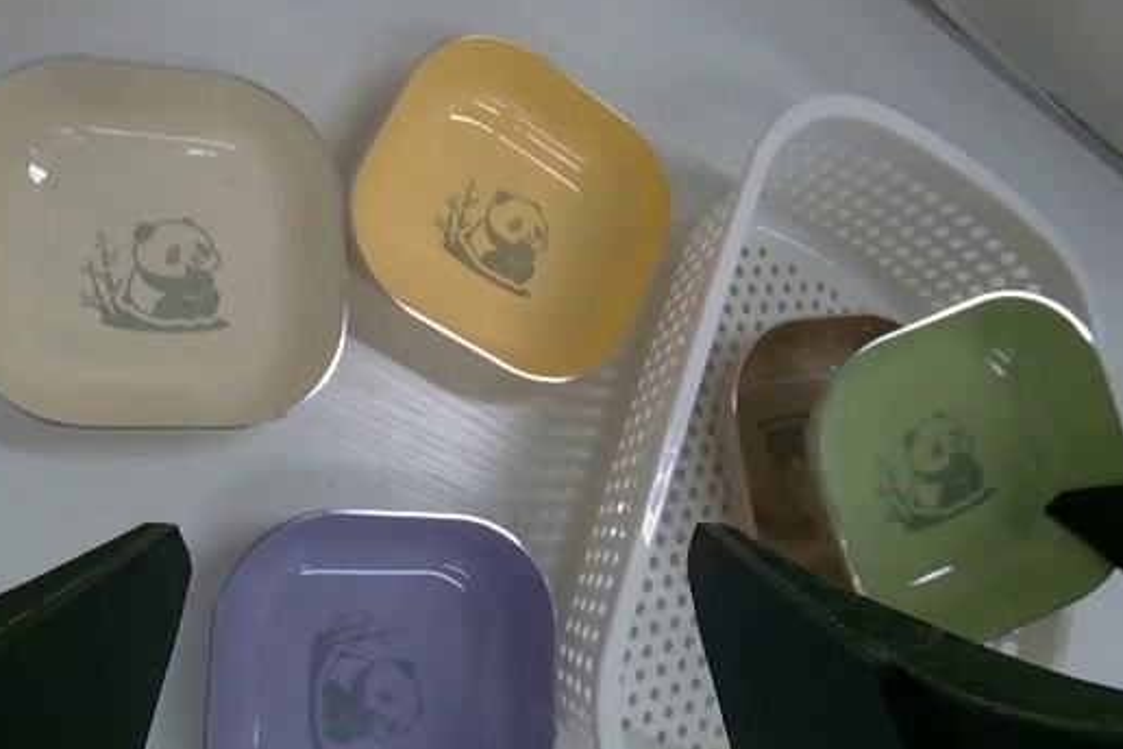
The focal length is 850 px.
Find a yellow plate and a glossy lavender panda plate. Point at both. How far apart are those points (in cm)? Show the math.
Yellow plate: at (512, 205), depth ~ 41.5 cm
Glossy lavender panda plate: at (381, 717), depth ~ 36.3 cm
Gap in the image plane ~ 24.0 cm
Depth gap = 41.5 - 36.3 = 5.2 cm
Total distance = sqrt(gap in the image plane**2 + depth gap**2) = sqrt(24.0**2 + 5.2**2) = 24.6 cm
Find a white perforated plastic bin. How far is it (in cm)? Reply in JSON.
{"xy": [856, 212], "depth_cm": 45.6}
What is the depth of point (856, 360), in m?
0.357
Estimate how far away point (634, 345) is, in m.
0.431
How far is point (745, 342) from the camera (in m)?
0.455
